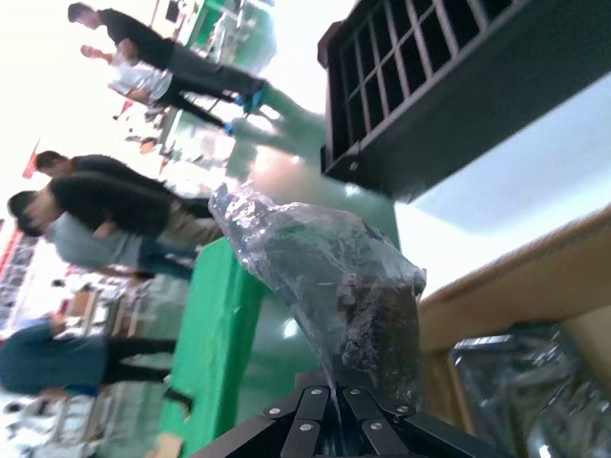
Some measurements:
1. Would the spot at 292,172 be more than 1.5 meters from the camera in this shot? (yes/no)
Yes.
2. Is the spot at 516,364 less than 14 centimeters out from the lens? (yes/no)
No.
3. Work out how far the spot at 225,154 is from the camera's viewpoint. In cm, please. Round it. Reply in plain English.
Measured from the camera, the spot at 225,154 is 453 centimeters away.
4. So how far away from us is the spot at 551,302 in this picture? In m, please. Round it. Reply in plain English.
From the viewpoint of this photo, the spot at 551,302 is 0.33 meters away.
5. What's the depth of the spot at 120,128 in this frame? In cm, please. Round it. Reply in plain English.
The estimated depth of the spot at 120,128 from the camera is 596 centimeters.
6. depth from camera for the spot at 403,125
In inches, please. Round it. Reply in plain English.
The spot at 403,125 sits 18 inches from the camera.
